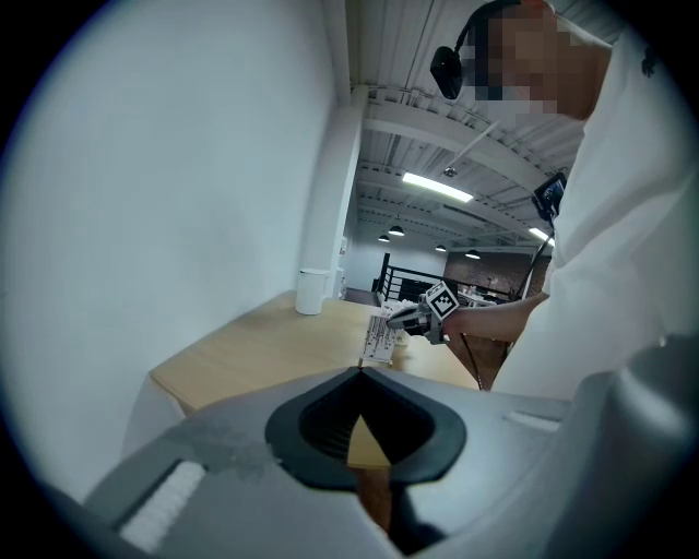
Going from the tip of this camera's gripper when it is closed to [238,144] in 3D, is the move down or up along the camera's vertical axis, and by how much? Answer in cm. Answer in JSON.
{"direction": "up", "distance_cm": 54.6}

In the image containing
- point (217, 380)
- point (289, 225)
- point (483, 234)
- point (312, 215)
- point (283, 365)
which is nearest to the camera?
point (217, 380)

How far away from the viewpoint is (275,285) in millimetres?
1001

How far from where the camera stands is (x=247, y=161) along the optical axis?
49.6 centimetres

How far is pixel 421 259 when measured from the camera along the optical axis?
14.661 feet

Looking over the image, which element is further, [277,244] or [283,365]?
[277,244]

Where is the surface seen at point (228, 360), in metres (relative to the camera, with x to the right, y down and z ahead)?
(-0.358, 0.230, 0.389)

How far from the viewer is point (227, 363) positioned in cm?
37.9

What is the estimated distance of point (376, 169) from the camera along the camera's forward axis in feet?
10.305

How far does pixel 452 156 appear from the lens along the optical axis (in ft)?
6.683

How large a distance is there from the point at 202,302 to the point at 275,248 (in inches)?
21.53

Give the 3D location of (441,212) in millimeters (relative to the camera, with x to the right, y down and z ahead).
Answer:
(2338, -1819, 3829)

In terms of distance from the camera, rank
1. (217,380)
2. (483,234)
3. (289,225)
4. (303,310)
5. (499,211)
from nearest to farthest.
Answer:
(217,380)
(303,310)
(289,225)
(499,211)
(483,234)

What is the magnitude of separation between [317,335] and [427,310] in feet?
1.468

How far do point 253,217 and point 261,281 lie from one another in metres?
0.335

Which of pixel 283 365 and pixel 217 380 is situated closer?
pixel 217 380

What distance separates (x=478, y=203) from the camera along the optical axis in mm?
3196

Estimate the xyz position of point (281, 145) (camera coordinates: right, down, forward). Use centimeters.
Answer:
(-36.4, -70.2, 67.1)

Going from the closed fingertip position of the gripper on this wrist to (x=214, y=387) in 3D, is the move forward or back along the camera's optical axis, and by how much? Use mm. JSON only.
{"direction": "forward", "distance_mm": 180}

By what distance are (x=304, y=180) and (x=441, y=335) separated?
4.144 ft

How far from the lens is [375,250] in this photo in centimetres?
458.4

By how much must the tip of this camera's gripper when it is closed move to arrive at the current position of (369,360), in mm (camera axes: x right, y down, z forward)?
(46, 189, 367)

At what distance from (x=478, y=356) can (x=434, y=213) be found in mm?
3576

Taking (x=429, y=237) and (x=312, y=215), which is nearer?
(x=312, y=215)

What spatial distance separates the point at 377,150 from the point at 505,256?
14.153 feet

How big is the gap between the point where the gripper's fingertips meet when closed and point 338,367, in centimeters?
44.2

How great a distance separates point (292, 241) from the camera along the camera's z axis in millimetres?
1135
